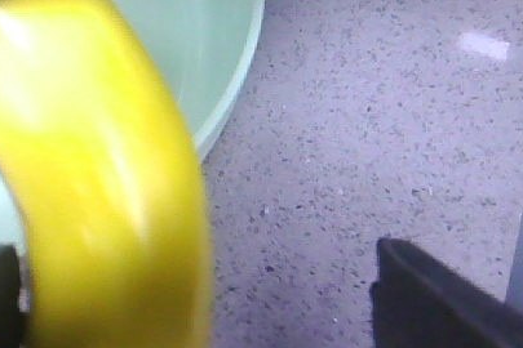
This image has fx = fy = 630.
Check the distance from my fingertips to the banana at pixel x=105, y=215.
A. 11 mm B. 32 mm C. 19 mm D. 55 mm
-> B
